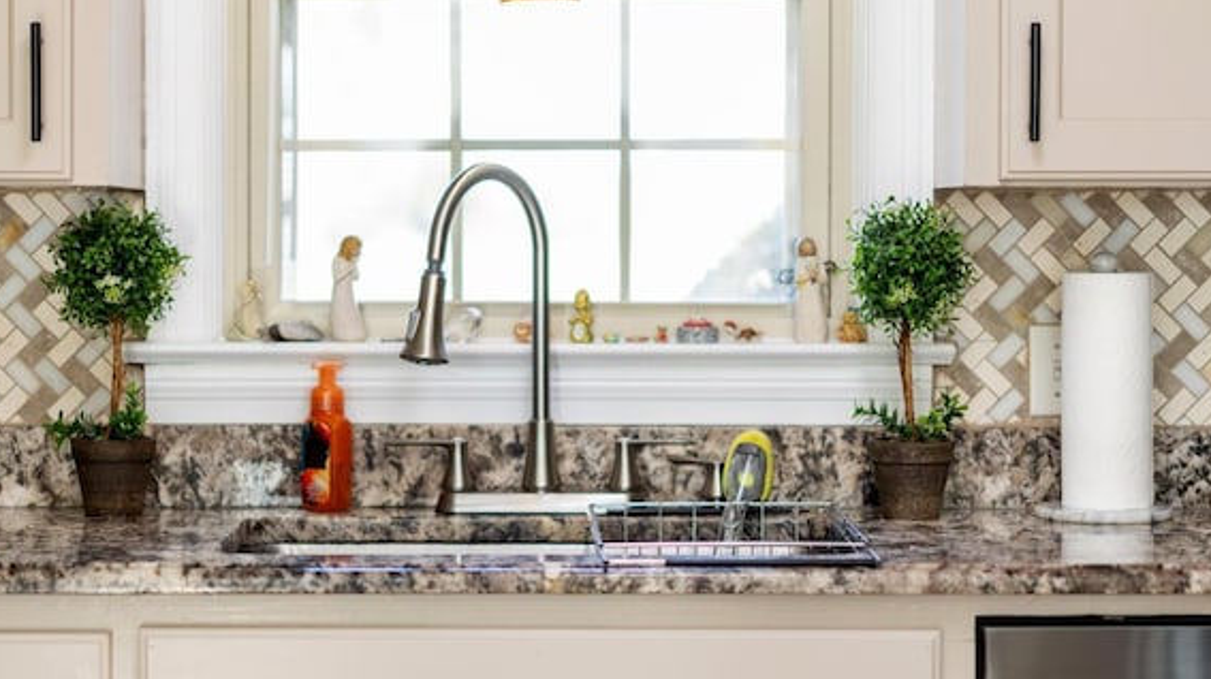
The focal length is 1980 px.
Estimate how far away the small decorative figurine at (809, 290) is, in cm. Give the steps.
Edge pixels: (810, 237), (810, 344)
Real size ~ 15.9 cm
Apparent size = 344 - 237 = 107 px
Depth = focal length * real size / apparent size = 1980 * 15.9 / 107 = 294.2 cm
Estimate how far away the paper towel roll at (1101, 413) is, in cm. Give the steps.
Edge pixels: (1107, 272), (1107, 523)
Real size ~ 34.0 cm
Apparent size = 523 - 272 = 251 px
Depth = focal length * real size / apparent size = 1980 * 34.0 / 251 = 268.2 cm
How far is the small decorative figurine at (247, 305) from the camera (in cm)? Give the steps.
Edge pixels: (255, 278), (241, 341)
Real size ~ 9.7 cm
Apparent size = sqrt((255 - 241)**2 + (341 - 278)**2) = 65 px
Depth = focal length * real size / apparent size = 1980 * 9.7 / 65 = 295.5 cm
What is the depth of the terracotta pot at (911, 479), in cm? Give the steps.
Edge pixels: (867, 449), (955, 449)
Real size ~ 12.1 cm
Apparent size = 955 - 867 = 88 px
Depth = focal length * real size / apparent size = 1980 * 12.1 / 88 = 272.2 cm
